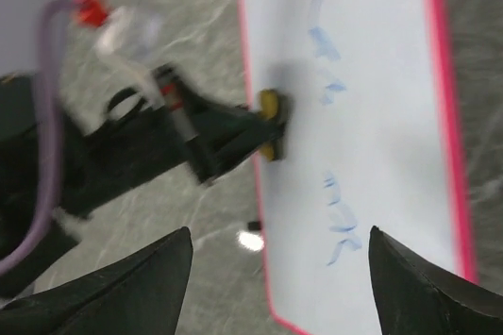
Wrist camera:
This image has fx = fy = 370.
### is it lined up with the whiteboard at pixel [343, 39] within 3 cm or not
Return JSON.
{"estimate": false}

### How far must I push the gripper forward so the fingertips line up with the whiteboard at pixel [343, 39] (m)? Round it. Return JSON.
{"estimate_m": 0.19}

